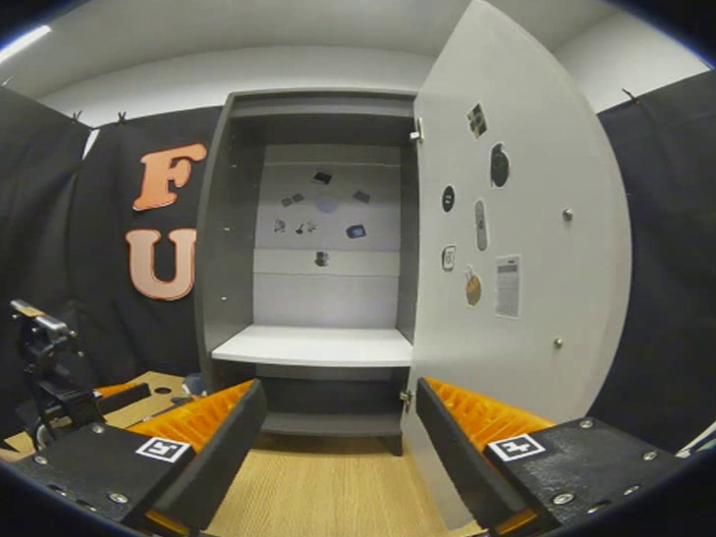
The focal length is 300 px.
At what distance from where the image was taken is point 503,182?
0.239 m

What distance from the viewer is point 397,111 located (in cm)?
52.6

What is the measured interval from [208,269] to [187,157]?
777 mm

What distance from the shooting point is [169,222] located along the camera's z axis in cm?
94.3

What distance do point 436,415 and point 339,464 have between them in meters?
0.573

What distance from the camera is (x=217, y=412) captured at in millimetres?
103

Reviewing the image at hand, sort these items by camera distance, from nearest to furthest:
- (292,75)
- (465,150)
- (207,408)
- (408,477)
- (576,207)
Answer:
(207,408)
(576,207)
(465,150)
(408,477)
(292,75)

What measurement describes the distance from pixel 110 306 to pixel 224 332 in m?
0.779

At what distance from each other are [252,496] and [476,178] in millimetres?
681

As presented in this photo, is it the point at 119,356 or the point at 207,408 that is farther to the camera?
the point at 119,356

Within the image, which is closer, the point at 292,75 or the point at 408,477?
the point at 408,477

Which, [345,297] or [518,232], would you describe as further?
[345,297]

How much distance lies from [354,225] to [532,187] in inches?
24.79

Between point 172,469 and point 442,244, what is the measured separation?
0.404 m

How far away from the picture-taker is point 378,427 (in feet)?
1.766

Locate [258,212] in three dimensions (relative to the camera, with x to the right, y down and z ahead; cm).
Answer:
(-27.3, -18.0, 78.5)

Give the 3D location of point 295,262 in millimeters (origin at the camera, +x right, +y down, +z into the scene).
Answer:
(-169, -19, 793)

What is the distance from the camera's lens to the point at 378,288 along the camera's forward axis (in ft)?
2.645

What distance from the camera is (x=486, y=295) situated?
27.4cm

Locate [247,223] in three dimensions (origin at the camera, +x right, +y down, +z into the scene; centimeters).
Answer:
(-27.5, -13.1, 70.1)

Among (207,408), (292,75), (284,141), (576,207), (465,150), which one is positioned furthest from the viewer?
(292,75)

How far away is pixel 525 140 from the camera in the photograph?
191 mm

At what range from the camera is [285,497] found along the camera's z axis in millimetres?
371
